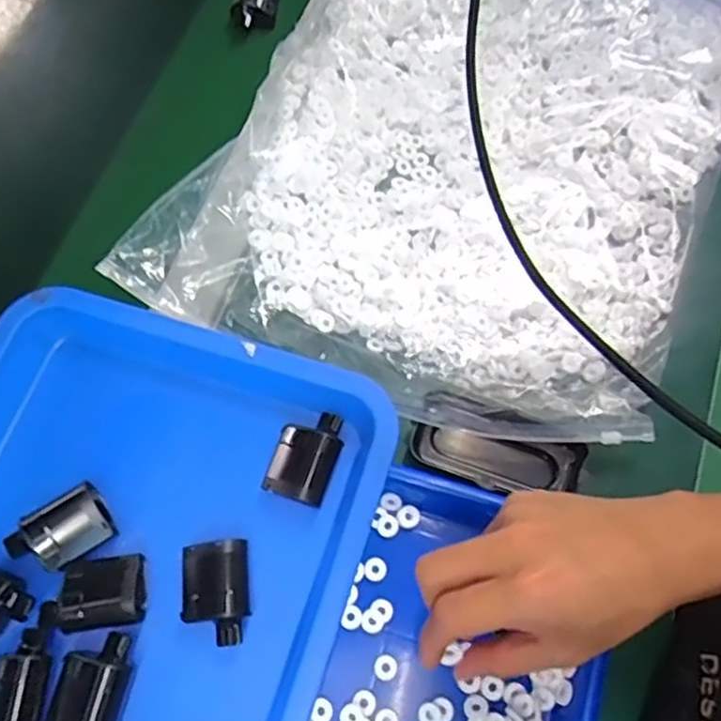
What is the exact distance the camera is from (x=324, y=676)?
0.393 meters

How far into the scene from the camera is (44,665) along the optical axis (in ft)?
1.188

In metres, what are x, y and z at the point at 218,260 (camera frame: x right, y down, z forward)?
(-0.104, -0.073, 0.489)

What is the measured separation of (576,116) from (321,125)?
0.202m

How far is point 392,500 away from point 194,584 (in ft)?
0.424

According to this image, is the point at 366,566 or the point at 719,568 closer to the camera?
the point at 719,568

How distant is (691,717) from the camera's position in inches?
13.36

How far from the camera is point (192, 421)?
0.428 m

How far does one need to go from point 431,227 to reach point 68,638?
0.353m

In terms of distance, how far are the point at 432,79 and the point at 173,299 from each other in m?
0.280

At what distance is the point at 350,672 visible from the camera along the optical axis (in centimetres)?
39.4

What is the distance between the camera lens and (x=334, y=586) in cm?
40.7

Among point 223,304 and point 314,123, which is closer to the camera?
point 223,304

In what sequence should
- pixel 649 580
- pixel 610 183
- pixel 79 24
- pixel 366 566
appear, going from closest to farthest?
pixel 649 580
pixel 366 566
pixel 610 183
pixel 79 24

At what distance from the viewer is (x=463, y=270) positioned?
1.563 feet

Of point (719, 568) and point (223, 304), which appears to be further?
point (223, 304)

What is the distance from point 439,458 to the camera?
0.437m

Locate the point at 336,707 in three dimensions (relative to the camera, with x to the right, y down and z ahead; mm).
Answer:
(-14, 202, 387)

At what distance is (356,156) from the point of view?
0.513 meters

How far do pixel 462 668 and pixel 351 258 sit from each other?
0.928 feet

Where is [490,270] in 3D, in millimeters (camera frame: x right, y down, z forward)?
(92, -63, 468)

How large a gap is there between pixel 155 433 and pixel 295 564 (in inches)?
4.81

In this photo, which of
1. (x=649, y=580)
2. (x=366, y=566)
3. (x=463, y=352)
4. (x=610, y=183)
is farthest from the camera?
(x=610, y=183)
